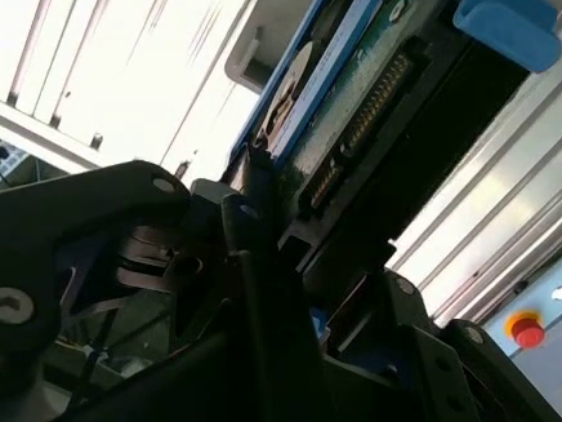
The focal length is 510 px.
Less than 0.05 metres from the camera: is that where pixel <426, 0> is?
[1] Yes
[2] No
2
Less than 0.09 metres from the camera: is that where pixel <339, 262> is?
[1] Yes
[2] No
2
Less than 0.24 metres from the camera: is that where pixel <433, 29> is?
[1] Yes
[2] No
1
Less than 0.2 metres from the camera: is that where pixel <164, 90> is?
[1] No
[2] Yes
1
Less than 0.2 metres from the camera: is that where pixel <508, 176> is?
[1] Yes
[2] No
2
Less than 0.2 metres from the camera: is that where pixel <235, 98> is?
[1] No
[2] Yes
1
